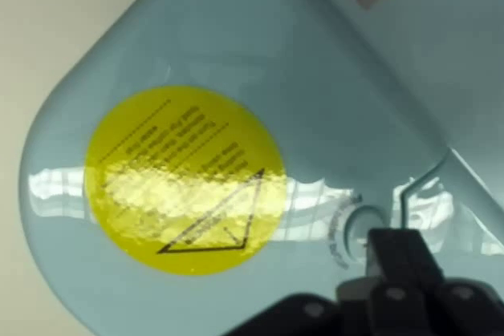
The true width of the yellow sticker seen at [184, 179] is 66 mm.
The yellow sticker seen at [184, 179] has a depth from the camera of 188 mm.
